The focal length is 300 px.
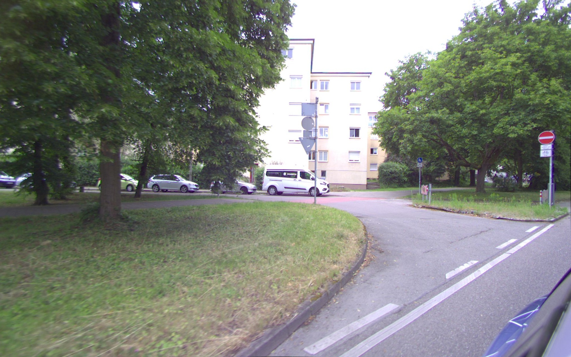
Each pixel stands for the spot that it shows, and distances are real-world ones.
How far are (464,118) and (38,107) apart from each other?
20809mm

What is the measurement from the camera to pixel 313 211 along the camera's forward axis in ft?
33.5

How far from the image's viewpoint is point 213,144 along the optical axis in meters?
5.99

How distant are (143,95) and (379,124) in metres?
18.7

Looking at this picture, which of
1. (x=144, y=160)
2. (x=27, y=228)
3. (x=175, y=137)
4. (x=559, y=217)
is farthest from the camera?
(x=144, y=160)

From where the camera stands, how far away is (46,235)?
6.32m

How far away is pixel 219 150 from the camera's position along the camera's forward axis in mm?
5952

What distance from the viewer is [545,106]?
16.3m

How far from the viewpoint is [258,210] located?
10.5m

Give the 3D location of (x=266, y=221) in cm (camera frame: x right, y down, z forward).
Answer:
(-44, 125, 827)

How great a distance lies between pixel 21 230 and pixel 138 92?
482 centimetres

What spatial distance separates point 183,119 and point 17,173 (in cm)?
1140

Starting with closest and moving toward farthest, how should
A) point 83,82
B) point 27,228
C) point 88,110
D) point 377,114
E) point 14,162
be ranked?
point 83,82 < point 88,110 < point 27,228 < point 14,162 < point 377,114

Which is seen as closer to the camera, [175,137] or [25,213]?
[175,137]

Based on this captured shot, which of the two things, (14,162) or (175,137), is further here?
(14,162)

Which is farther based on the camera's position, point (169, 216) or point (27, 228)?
point (169, 216)

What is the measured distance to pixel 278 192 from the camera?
24611 mm

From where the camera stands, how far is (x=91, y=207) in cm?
752

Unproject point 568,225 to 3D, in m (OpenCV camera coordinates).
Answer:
(9.13, 1.53, 9.39)

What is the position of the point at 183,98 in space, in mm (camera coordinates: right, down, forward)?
(-1835, -1367, 5507)

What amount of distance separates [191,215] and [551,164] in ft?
102

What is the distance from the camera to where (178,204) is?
11.8m

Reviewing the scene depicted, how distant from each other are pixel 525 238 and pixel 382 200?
10.8 metres
